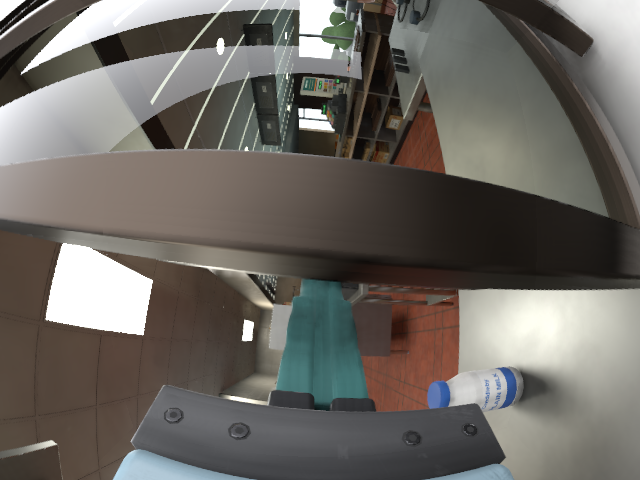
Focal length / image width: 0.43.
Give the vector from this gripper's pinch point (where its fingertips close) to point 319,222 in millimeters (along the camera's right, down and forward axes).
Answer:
(-1, -30, -90)

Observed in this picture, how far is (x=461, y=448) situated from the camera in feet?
0.140

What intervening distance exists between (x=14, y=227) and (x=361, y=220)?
172 mm

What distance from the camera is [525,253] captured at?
0.077m

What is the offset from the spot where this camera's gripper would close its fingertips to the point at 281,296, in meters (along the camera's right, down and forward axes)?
(-1.300, 1.882, 8.964)

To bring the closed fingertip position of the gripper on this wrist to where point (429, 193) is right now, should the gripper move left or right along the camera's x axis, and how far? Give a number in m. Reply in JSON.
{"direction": "right", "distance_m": 0.034}

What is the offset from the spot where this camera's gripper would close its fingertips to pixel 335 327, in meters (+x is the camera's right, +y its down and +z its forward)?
(0.006, 0.009, -0.062)

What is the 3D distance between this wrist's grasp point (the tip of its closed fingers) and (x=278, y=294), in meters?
9.271

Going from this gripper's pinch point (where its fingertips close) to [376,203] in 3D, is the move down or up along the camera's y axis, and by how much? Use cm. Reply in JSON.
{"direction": "up", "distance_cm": 3.6}

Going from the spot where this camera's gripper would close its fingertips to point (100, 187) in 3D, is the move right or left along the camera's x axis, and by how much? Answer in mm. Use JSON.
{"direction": "left", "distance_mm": 80}

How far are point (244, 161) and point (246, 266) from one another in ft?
0.113

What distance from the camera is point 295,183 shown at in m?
0.081

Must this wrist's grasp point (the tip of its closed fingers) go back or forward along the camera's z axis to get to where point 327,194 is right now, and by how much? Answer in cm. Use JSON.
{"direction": "back", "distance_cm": 8.6}

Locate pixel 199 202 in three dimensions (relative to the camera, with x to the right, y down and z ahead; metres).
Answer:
(-0.036, -0.011, 0.077)

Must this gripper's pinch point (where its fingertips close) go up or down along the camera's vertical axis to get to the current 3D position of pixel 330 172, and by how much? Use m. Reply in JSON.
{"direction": "up", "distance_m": 0.046}

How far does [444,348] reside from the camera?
6.860 feet

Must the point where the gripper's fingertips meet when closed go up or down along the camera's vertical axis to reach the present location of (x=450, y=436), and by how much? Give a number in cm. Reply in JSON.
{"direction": "down", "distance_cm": 1.9}

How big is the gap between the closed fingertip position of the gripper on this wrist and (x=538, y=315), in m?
0.261

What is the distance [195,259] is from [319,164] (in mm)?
52

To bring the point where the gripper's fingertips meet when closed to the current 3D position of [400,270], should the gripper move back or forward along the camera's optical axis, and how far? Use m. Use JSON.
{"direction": "back", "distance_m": 0.087}
